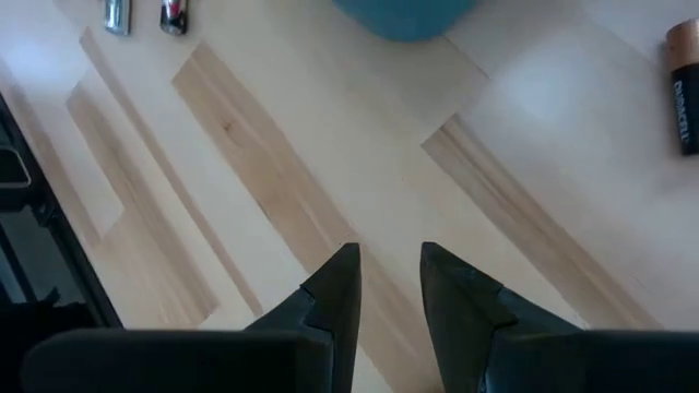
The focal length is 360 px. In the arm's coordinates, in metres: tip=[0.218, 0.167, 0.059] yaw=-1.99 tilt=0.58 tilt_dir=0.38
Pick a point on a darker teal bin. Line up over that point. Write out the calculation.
Darker teal bin: at (401, 20)
Spot straight below the gripper: (433, 242)
Offset right in the picture: about -0.004 m
Offset up in the picture: about 0.091 m
Picture right, in the arm's axes = (cos(yaw), sin(yaw)) = (cos(-1.99), sin(-1.99)) = (-0.407, -0.913)
Picture up, in the arm's axes = (-sin(yaw), cos(yaw)) = (0.913, -0.407)
Move = offset right * picture right + offset up * picture up = -0.004 * (-0.407, -0.913) + 0.091 * (0.913, -0.407) = (0.085, -0.033) m
New position = tip + move = (0.218, 0.167) + (0.085, -0.033) = (0.303, 0.134) m
Length of the move = sqrt(0.085^2 + (-0.033)^2) = 0.091 m
Lined up before the move (within 0.02 m)? 0.091 >= 0.02, so no
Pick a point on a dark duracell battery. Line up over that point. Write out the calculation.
Dark duracell battery: at (678, 49)
Spot straight below the gripper: (433, 242)
Offset right in the picture: about 0.091 m
Offset up in the picture: about 0.073 m
Picture right, in the arm's axes = (cos(yaw), sin(yaw)) = (cos(-1.99), sin(-1.99)) = (-0.407, -0.913)
Picture up, in the arm's axes = (-sin(yaw), cos(yaw)) = (0.913, -0.407)
Move = offset right * picture right + offset up * picture up = 0.091 * (-0.407, -0.913) + 0.073 * (0.913, -0.407) = (0.030, -0.113) m
New position = tip + move = (0.218, 0.167) + (0.030, -0.113) = (0.248, 0.054) m
Length of the move = sqrt(0.030^2 + (-0.113)^2) = 0.117 m
Lined up before the move (within 0.02 m)? 0.117 >= 0.02, so no
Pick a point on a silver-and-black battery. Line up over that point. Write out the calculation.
Silver-and-black battery: at (178, 28)
Spot straight below the gripper: (433, 242)
Offset right in the picture: about -0.158 m
Offset up in the picture: about 0.131 m
Picture right, in the arm's axes = (cos(yaw), sin(yaw)) = (cos(-1.99), sin(-1.99)) = (-0.407, -0.913)
Picture up, in the arm's axes = (-sin(yaw), cos(yaw)) = (0.913, -0.407)
Move = offset right * picture right + offset up * picture up = -0.158 * (-0.407, -0.913) + 0.131 * (0.913, -0.407) = (0.184, 0.091) m
New position = tip + move = (0.218, 0.167) + (0.184, 0.091) = (0.402, 0.258) m
Length of the move = sqrt(0.184^2 + 0.091^2) = 0.205 m
Lined up before the move (within 0.02 m)? 0.205 >= 0.02, so no
